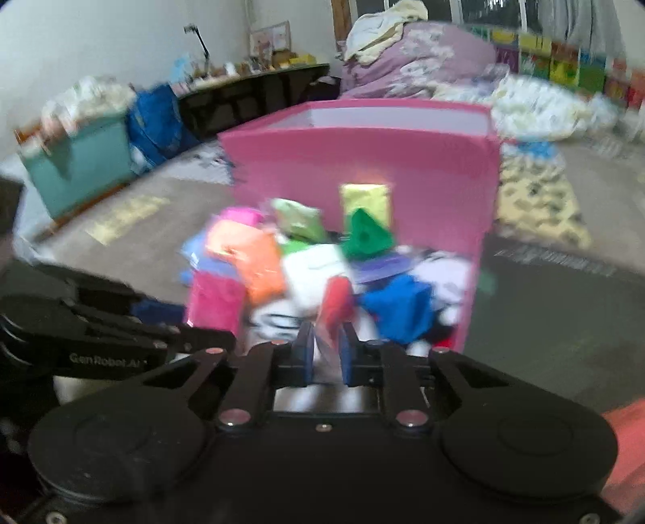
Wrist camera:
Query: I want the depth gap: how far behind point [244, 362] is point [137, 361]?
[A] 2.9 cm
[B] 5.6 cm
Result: A
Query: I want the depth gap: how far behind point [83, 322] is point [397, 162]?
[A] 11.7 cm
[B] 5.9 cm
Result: A
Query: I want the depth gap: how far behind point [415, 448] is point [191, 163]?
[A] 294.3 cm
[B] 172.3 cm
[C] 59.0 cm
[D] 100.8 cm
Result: C
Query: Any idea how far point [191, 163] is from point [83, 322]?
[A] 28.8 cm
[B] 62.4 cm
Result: B
